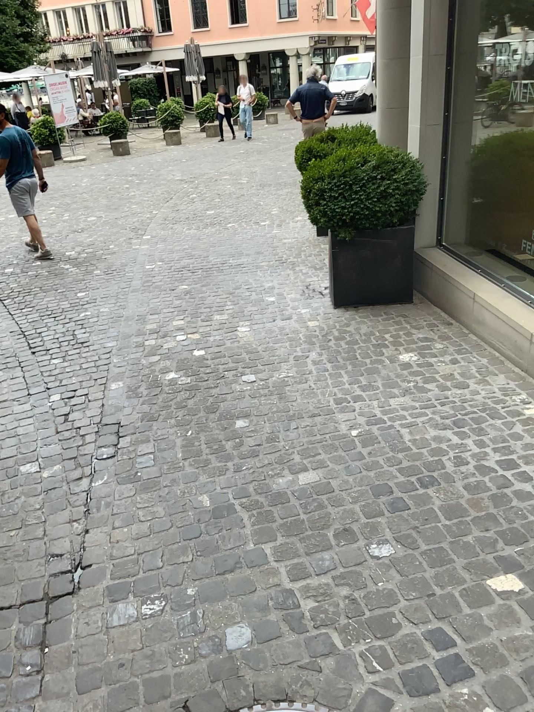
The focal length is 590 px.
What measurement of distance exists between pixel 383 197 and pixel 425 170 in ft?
1.92

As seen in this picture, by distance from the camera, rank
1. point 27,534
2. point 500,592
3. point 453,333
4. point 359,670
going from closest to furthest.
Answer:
1. point 359,670
2. point 500,592
3. point 27,534
4. point 453,333

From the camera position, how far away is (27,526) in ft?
8.08

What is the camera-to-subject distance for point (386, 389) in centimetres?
326

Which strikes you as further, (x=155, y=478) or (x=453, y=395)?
(x=453, y=395)

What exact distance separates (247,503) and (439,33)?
350cm

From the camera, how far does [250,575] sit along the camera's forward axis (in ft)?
6.88

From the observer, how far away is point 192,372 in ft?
12.2

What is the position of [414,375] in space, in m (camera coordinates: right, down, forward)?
(0.85, 0.16, 3.38)

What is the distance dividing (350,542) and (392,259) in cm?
271

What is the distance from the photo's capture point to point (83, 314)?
16.0 ft

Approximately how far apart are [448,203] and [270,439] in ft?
8.90

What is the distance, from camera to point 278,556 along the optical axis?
217 cm

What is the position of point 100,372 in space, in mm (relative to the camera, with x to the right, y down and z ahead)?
(-1075, 159, 3854)

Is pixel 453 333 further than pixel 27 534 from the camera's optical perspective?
Yes

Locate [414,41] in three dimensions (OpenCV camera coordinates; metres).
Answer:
(1.05, -2.16, 4.18)

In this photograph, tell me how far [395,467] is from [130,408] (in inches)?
60.9

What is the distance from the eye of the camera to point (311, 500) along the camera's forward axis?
2447mm

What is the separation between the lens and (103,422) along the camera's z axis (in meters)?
3.25

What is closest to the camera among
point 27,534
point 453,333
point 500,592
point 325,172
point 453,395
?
point 500,592

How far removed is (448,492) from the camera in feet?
7.87

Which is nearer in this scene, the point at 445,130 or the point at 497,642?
the point at 497,642

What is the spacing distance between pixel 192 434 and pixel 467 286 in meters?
2.13
